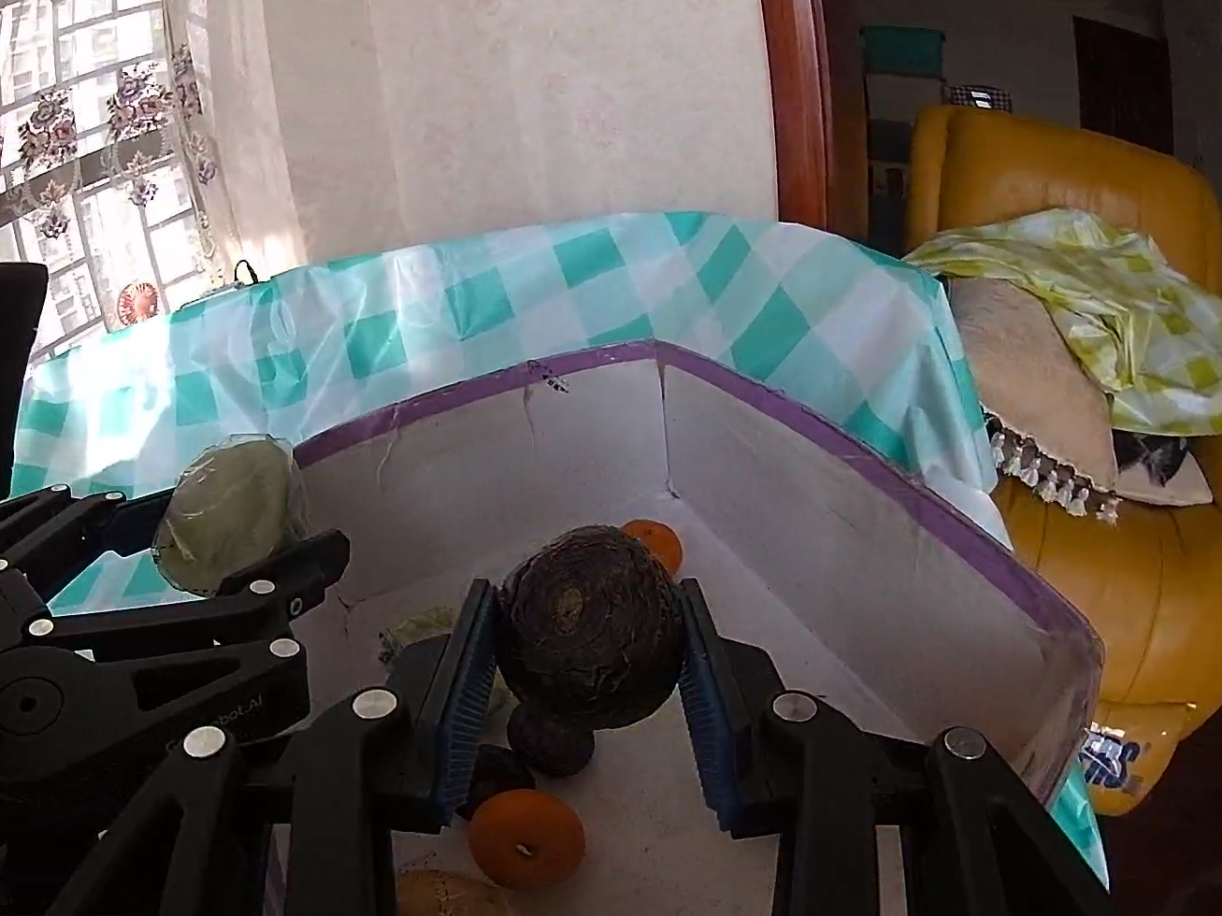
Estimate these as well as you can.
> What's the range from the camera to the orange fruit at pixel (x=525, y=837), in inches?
Roughly 7.1 inches from the viewpoint.
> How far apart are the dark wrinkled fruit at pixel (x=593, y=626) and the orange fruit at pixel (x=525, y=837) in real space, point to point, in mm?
About 135 millimeters, straight-line.
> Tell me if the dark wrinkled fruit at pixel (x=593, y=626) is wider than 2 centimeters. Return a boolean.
True
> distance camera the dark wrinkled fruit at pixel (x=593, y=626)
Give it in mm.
I'd estimate 106 millimeters.
